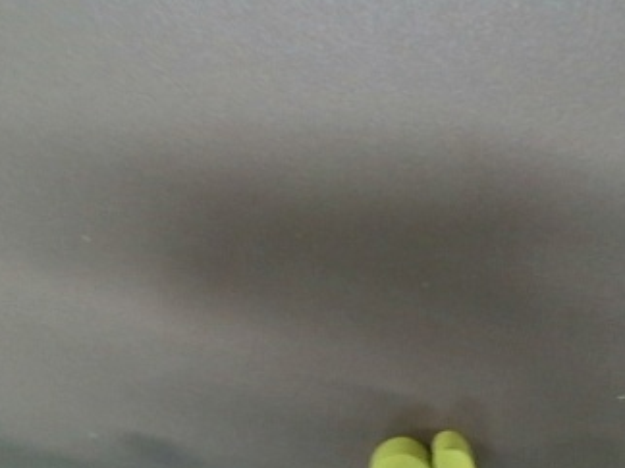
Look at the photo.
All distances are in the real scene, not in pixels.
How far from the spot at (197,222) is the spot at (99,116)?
Looks like 3.0 centimetres.
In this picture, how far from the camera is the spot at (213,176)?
That's 16.2 centimetres.
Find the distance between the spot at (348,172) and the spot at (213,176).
~2.9 centimetres
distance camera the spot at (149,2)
Looks like 15.3 centimetres.
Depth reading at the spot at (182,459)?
Roughly 18.0 centimetres.
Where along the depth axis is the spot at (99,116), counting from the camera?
That's 16.0 centimetres.
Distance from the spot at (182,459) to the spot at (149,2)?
About 10.4 centimetres.
